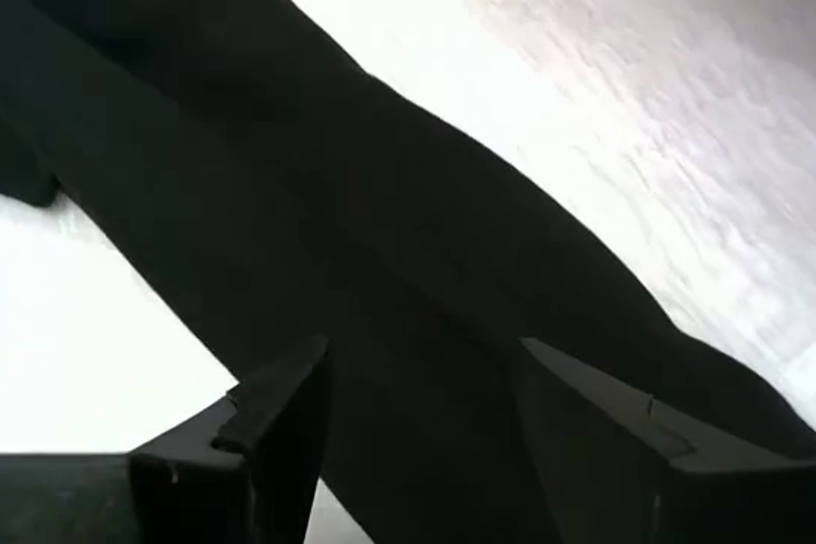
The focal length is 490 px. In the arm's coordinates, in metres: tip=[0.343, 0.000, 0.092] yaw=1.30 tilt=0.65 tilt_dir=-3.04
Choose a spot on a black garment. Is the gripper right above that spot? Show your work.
Black garment: pixel (306, 210)
Where the gripper would land: (458, 372)
Error right in the image ~ -0.061 m
Error up in the image ~ 0.068 m
Image right, in the arm's axes = (cos(yaw), sin(yaw)) = (cos(1.30), sin(1.30)) = (0.267, 0.964)
Image up, in the arm's axes = (-sin(yaw), cos(yaw)) = (-0.964, 0.267)
Move = error right * image right + error up * image up = -0.061 * (0.267, 0.964) + 0.068 * (-0.964, 0.267) = (-0.082, -0.041) m
Goal = tip + move = (0.343, 0.000) + (-0.082, -0.041) = (0.261, -0.041) m
Length of the move = sqrt((-0.082)**2 + (-0.041)**2) = 0.092 m
Lined up (within 0.02 m)? 0.092 >= 0.02, so no
